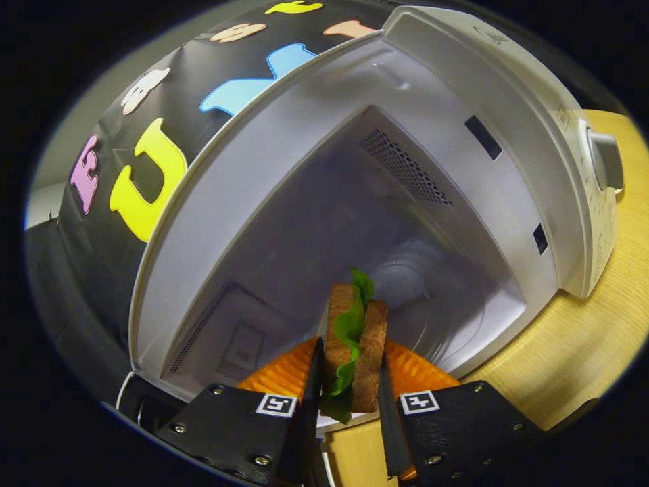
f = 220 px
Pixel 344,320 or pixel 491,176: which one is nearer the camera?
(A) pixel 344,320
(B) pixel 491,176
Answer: B
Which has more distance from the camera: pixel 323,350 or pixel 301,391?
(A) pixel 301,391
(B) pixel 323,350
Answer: B
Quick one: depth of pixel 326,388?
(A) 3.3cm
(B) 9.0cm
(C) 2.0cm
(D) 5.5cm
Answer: B
